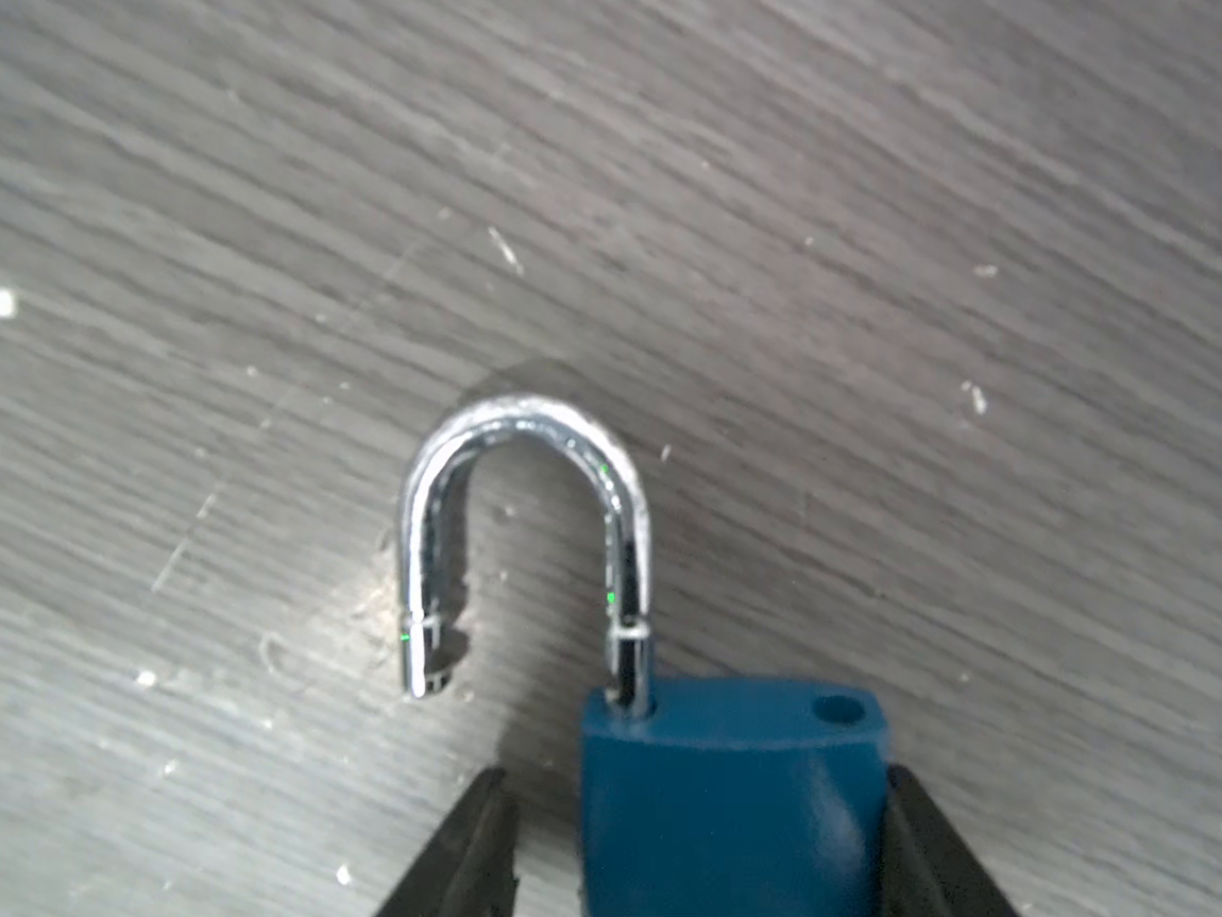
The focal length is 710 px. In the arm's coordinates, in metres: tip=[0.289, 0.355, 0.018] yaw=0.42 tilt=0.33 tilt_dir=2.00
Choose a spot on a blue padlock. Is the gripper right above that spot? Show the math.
Blue padlock: at (731, 843)
Where the gripper would land: (687, 803)
Offset right in the picture ≈ 0.004 m
Offset up in the picture ≈ 0.005 m, ignoring height (the point only appears below the landing spot because of the viewpoint)
Picture right, in the arm's axes = (cos(yaw), sin(yaw)) = (cos(0.42), sin(0.42)) = (0.913, 0.408)
Picture up, in the arm's axes = (-sin(yaw), cos(yaw)) = (-0.408, 0.913)
Move = offset right * picture right + offset up * picture up = 0.004 * (0.913, 0.408) + 0.005 * (-0.408, 0.913) = (0.002, 0.006) m
New position = tip + move = (0.289, 0.355) + (0.002, 0.006) = (0.291, 0.361) m
Length of the move = sqrt(0.002^2 + 0.006^2) = 0.006 m
Lined up (within 0.02 m)? 0.006 < 0.02, so yes
